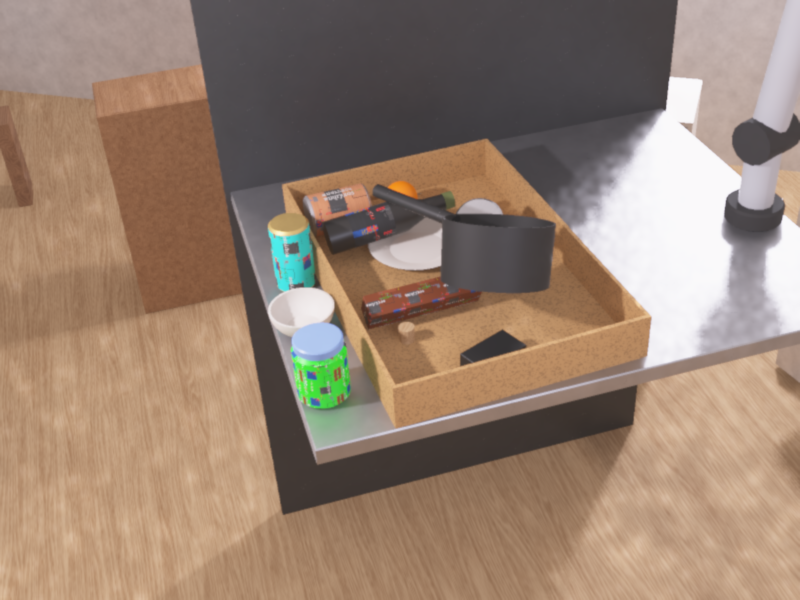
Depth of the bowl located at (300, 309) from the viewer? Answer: 5.5 feet
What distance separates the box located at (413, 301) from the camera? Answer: 5.4 feet
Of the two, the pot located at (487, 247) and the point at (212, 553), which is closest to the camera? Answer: The pot located at (487, 247)
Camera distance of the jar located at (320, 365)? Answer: 4.8 feet
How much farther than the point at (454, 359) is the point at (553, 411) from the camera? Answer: 3.5 feet
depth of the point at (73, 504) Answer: 8.6 feet
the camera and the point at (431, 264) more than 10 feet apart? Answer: No
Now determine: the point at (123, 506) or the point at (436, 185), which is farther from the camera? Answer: The point at (123, 506)
